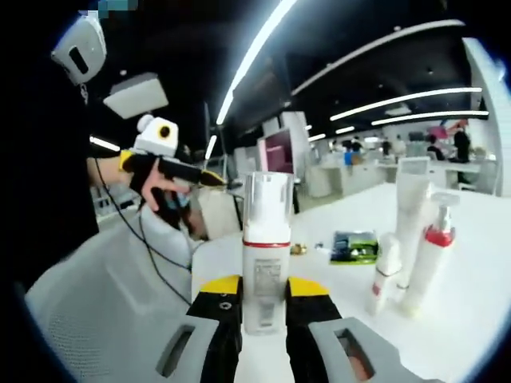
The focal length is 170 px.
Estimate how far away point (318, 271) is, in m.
0.303
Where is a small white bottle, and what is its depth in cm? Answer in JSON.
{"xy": [268, 195], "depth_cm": 8.9}
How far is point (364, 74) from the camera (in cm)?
242.0
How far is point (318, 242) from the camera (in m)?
0.420
